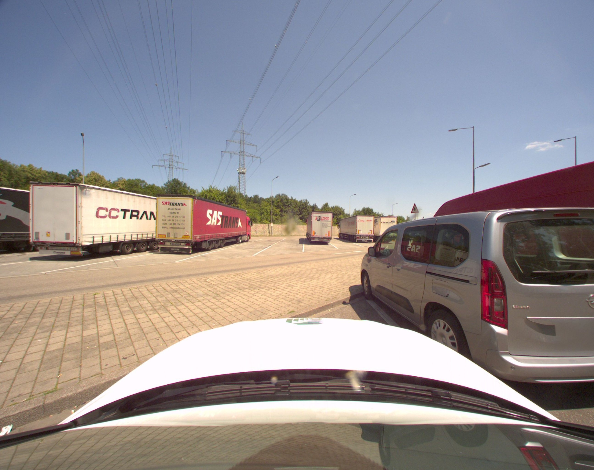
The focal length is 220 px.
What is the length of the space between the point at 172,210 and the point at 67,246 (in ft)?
18.7

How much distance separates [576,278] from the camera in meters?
2.04

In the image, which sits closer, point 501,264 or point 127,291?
point 501,264

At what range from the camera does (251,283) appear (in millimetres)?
6210

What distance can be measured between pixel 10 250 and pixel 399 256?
79.6 ft

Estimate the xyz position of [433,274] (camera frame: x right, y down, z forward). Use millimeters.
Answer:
(1601, 487, 2697)

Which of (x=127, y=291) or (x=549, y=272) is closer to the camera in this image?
(x=549, y=272)

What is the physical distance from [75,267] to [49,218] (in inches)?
139

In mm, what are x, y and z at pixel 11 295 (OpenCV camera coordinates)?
(-7109, 1497, 5454)

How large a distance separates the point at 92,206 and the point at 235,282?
11463 millimetres

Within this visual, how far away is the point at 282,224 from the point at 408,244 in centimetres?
4856

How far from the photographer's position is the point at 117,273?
8.61 meters

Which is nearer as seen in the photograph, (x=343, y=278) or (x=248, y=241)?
(x=343, y=278)

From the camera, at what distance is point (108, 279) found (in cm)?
750

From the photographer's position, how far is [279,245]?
24983 millimetres

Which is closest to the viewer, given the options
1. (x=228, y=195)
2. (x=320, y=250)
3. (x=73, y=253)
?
(x=73, y=253)

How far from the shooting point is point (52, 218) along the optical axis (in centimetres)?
1138

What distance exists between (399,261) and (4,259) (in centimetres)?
1928

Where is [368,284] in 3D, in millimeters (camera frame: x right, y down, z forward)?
(1565, 1166, 5197)

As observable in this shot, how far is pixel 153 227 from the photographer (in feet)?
55.7

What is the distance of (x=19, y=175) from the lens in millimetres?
72545

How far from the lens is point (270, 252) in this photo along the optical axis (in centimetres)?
1803

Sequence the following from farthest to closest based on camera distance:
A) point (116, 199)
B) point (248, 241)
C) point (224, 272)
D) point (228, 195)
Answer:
point (228, 195) → point (248, 241) → point (116, 199) → point (224, 272)
